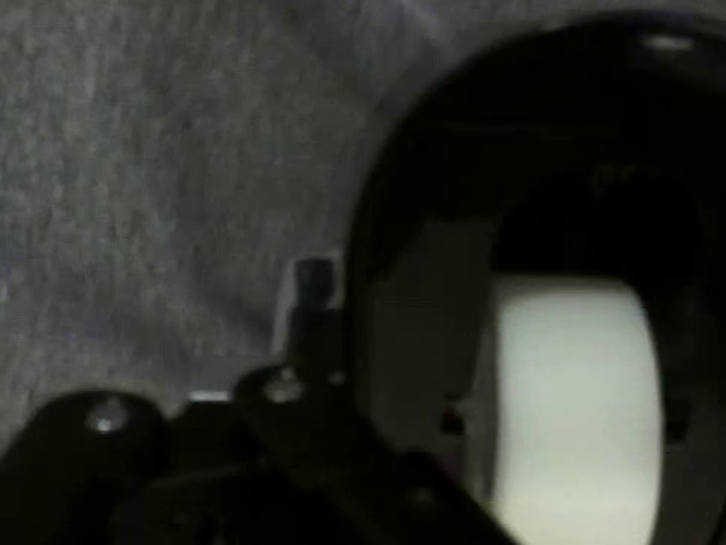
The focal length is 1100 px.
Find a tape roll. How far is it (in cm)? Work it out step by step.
Location: (577, 410)
Edges: (496, 416), (663, 422)
Span in pixels = sqrt((663 - 496)^2 + (422 - 416)^2) = 167 px
Real span ≈ 2.3 cm
Distance = focal length * real span / span in pixels = 1100 * 2.3 / 167 = 15.1 cm
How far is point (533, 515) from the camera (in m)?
0.147
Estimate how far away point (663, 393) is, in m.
0.157
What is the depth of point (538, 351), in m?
0.150
